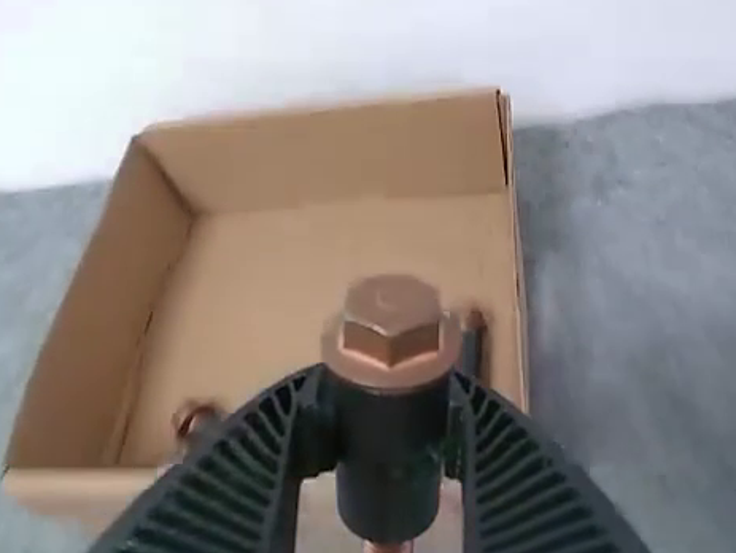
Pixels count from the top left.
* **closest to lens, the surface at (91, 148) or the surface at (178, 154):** The surface at (178, 154).
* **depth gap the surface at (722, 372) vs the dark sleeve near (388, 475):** 17.8 centimeters.
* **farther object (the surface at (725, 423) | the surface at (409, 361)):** The surface at (725, 423).
